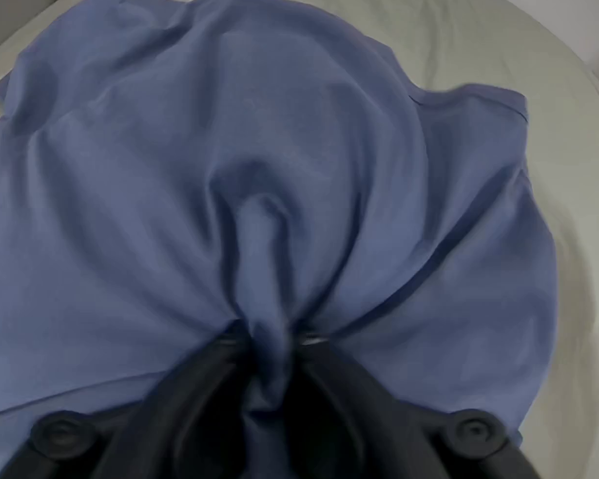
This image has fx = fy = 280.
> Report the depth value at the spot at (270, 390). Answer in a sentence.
Looking through the camera, the spot at (270, 390) is about 9.3 centimeters away.
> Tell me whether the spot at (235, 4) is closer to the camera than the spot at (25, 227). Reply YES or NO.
NO.
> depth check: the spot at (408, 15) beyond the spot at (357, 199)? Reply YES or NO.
YES.
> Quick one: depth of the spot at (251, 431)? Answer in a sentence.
The distance between the lens and the spot at (251, 431) is 8.7 centimeters.
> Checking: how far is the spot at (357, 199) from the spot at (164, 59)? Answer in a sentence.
Taking depth into account, the spot at (357, 199) and the spot at (164, 59) are 13.4 centimeters apart.
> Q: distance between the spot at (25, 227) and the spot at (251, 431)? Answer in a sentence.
The straight-line distance between the spot at (25, 227) and the spot at (251, 431) is 14.5 centimeters.
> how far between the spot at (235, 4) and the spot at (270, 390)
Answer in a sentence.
Measured point to point, the spot at (235, 4) and the spot at (270, 390) are 22.4 centimeters apart.
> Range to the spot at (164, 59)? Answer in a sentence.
In this image, the depth of the spot at (164, 59) is roughly 12.4 centimeters.
